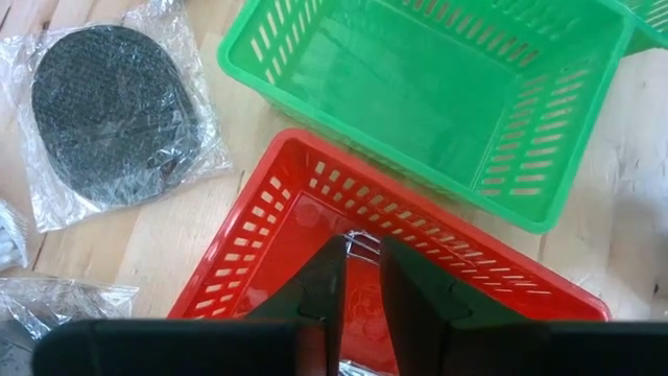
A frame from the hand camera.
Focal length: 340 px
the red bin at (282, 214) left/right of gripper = left
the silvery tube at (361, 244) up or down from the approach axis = down
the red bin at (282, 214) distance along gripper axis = 6.5 cm
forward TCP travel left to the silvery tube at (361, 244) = 6.5 cm
